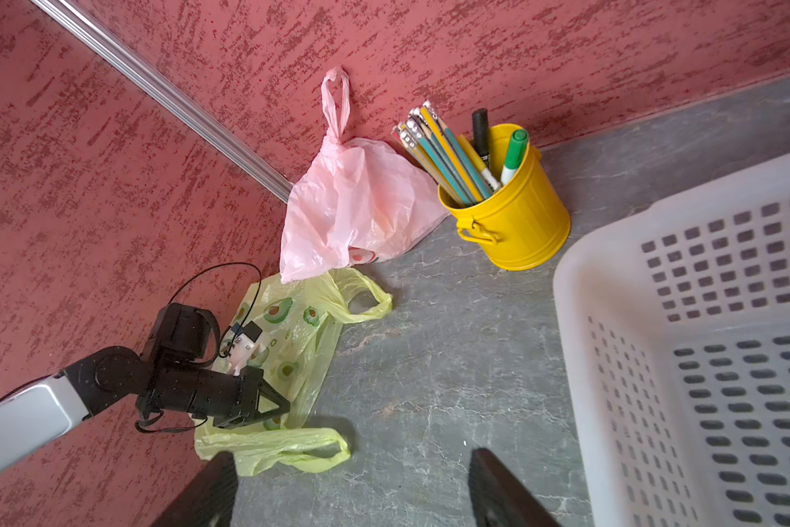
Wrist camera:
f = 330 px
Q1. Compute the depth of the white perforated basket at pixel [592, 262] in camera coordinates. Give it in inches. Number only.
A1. 8.8

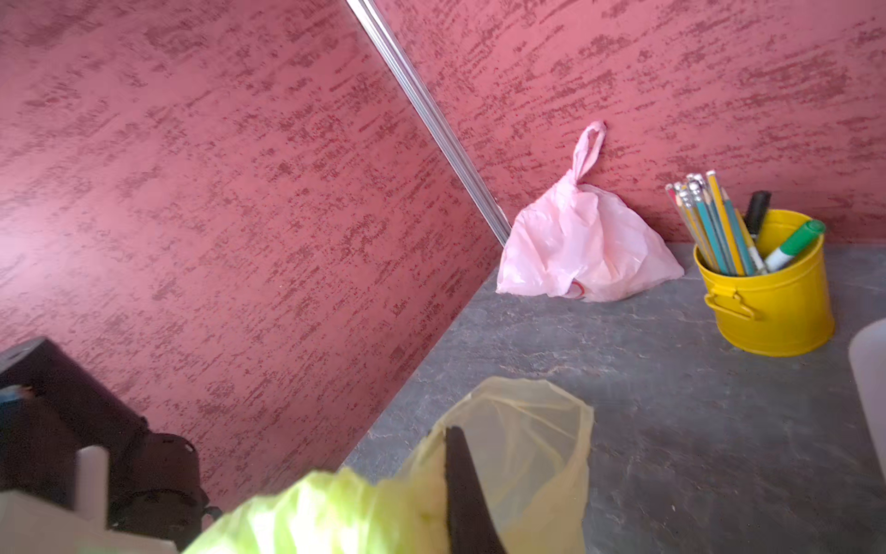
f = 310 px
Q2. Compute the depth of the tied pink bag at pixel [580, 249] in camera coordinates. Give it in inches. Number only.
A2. 17.5

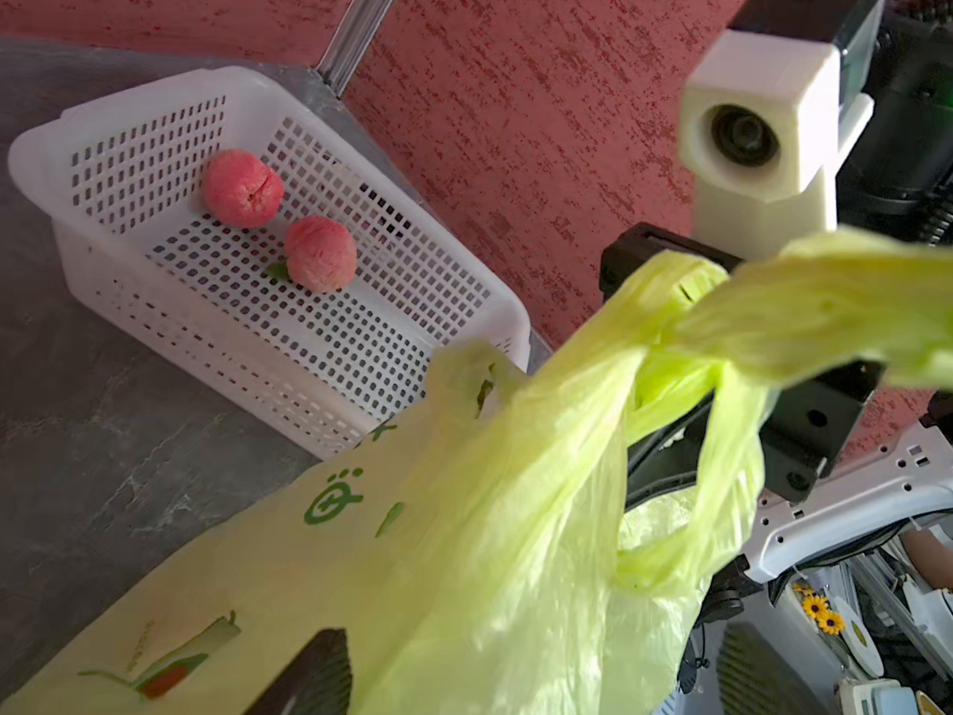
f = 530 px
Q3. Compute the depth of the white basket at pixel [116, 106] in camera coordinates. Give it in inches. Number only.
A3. 13.5

